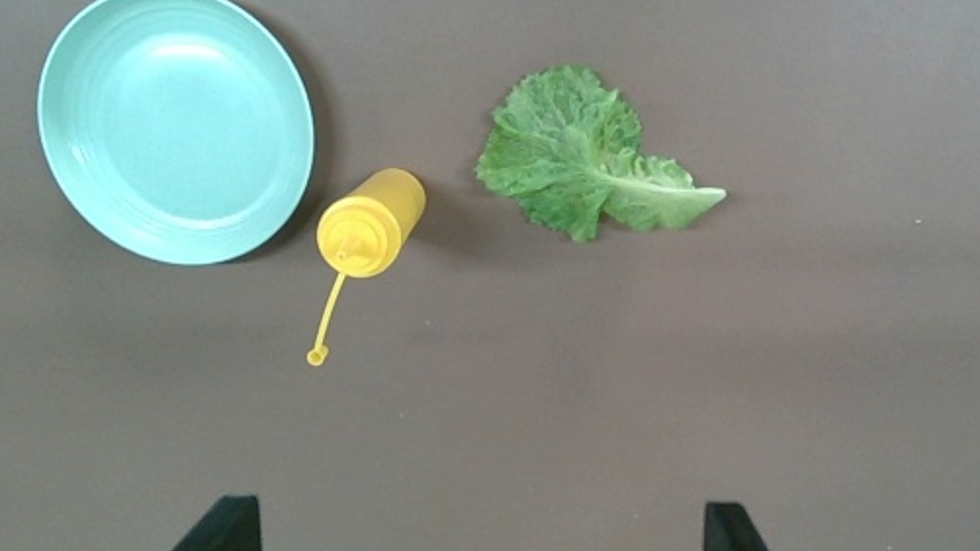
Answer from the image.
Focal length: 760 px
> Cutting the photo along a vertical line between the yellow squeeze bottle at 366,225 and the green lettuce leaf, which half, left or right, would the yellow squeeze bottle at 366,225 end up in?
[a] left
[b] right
a
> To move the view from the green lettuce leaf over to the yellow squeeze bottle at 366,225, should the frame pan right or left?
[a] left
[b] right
a
